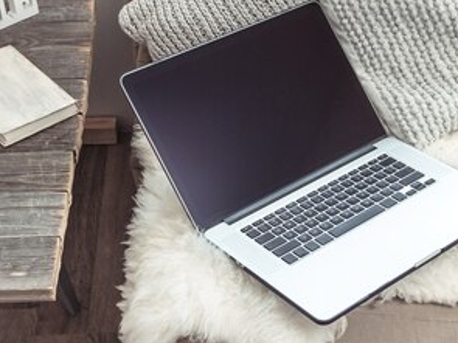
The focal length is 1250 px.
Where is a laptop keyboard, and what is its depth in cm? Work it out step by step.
Pixel: (336, 208)
Endpoints: (258, 242), (418, 171)
Size in pixels = sqrt((418 - 258)**2 + (242 - 171)**2) = 175 px
Actual size ~ 21.8 cm
Distance from the camera = focal length * actual size / size in pixels = 1250 * 21.8 / 175 = 155.7 cm
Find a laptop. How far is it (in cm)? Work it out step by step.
Pixel: (301, 166)
Endpoints: (159, 61), (429, 259)
Size in pixels = sqrt((429 - 159)**2 + (259 - 61)**2) = 335 px
Actual size ~ 41.8 cm
Distance from the camera = focal length * actual size / size in pixels = 1250 * 41.8 / 335 = 156.0 cm
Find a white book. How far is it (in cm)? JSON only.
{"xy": [8, 95], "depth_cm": 162.6}
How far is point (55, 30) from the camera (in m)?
1.756
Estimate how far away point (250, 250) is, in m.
1.499
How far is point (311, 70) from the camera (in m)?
1.631
